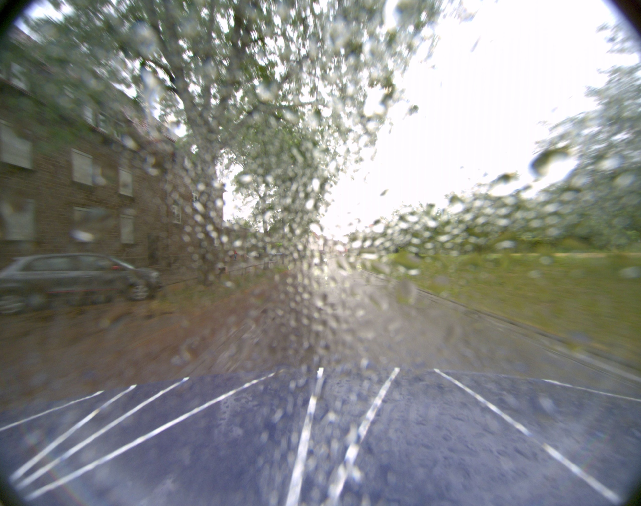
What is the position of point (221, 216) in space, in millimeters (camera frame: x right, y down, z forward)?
(-13087, -5147, 29403)

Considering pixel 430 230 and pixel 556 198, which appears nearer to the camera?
pixel 556 198

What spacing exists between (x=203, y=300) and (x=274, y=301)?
7.47 ft

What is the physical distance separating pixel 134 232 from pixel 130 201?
214cm

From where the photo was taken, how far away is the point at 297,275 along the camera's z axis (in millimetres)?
16612

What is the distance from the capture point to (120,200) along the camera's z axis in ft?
48.6

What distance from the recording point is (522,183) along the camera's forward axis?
459 inches

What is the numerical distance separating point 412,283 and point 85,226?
60.4ft

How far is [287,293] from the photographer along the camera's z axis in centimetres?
936

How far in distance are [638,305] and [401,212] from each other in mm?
16866

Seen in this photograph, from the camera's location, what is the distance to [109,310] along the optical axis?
21.7ft

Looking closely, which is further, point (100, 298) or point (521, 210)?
point (521, 210)

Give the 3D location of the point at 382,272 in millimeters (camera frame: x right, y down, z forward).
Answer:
(5027, 1379, 18544)

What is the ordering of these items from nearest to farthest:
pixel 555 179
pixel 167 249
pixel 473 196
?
pixel 555 179 < pixel 473 196 < pixel 167 249

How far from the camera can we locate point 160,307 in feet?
21.1

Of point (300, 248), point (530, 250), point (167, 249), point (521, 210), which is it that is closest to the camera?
point (521, 210)

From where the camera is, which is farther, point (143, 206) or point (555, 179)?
point (143, 206)

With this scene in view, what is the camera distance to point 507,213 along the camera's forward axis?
10406 mm

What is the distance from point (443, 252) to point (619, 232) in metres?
13.5

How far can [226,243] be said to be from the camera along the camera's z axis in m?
30.8

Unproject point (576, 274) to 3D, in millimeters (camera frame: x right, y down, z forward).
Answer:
(8180, 602, 7218)

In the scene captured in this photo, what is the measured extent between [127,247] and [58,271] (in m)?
11.1

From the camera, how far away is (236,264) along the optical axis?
26717mm
